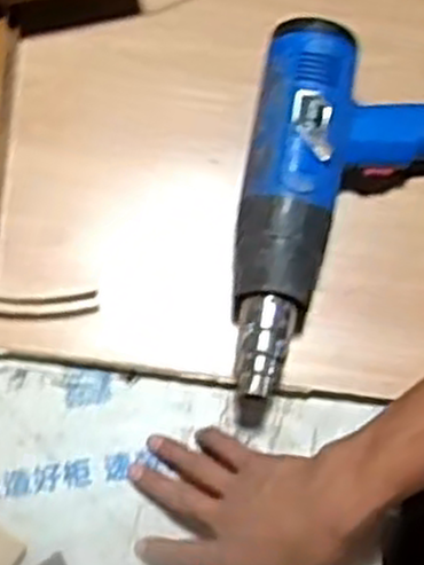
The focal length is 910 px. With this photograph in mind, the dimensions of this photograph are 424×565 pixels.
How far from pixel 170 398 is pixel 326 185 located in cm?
19.7

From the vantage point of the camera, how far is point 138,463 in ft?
2.216

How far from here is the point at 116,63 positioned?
0.750m

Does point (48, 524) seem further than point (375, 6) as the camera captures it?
No

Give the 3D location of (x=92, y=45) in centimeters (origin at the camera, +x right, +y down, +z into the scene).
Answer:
(-9.9, -19.7, 75.0)

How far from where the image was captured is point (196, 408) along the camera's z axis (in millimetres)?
686

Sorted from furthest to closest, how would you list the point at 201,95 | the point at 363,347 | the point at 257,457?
1. the point at 201,95
2. the point at 363,347
3. the point at 257,457

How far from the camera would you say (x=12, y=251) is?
0.697 m

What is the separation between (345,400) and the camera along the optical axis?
0.687 meters

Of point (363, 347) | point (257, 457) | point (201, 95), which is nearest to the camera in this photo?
point (257, 457)

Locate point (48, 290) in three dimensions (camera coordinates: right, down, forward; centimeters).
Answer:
(-12.5, 0.6, 69.0)

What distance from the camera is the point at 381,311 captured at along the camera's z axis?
70.0cm

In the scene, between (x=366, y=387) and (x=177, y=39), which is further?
(x=177, y=39)

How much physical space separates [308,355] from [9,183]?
0.268 meters

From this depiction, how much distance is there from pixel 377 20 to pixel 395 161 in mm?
150

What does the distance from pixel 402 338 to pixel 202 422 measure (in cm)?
16.4

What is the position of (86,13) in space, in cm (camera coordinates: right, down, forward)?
(-10.4, -22.4, 75.1)

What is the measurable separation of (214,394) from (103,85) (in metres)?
0.270

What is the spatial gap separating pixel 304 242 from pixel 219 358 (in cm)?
11.4

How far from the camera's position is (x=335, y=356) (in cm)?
68.3

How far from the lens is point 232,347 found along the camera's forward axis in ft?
2.267

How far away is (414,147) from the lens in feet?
2.289

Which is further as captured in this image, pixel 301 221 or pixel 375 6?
pixel 375 6
